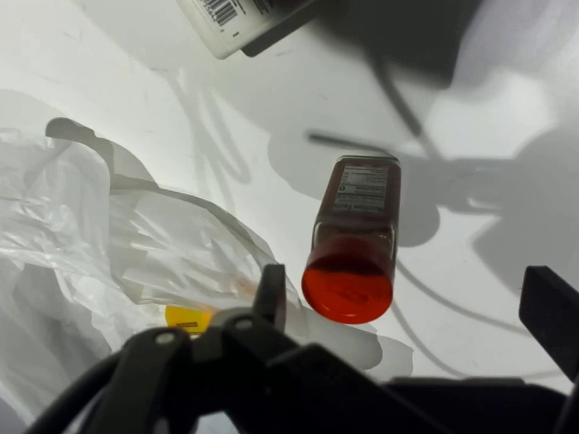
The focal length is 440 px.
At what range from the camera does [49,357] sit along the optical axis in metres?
0.417

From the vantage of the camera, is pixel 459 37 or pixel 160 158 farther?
pixel 160 158

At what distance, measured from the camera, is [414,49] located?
9.56 inches

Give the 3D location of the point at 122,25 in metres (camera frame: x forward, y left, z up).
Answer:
(0.278, 0.101, 0.117)

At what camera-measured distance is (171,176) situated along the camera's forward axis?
0.336 metres

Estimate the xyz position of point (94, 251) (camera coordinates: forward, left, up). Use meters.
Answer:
(0.294, 0.125, -0.022)

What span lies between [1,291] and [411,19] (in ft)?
1.223

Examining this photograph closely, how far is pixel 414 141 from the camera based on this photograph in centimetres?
27.3

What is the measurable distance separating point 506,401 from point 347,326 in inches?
11.51

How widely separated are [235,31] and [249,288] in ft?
0.606

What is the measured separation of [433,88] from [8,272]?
36.0 cm

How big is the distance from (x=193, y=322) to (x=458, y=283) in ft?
0.666

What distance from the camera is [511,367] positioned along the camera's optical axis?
36.5cm

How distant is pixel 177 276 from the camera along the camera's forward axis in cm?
31.6

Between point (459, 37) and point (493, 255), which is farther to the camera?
point (493, 255)

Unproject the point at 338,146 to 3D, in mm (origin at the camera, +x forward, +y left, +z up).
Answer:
(288, -32, 46)

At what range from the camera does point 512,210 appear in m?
0.284

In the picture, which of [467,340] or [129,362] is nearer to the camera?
[129,362]

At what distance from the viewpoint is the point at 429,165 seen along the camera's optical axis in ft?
0.918

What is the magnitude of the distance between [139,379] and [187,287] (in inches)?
8.92

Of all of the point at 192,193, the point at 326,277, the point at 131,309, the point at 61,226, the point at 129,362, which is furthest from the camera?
the point at 131,309

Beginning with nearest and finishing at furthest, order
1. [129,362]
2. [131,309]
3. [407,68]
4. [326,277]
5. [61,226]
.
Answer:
[129,362] < [326,277] < [407,68] < [61,226] < [131,309]

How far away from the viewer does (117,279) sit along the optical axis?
304mm
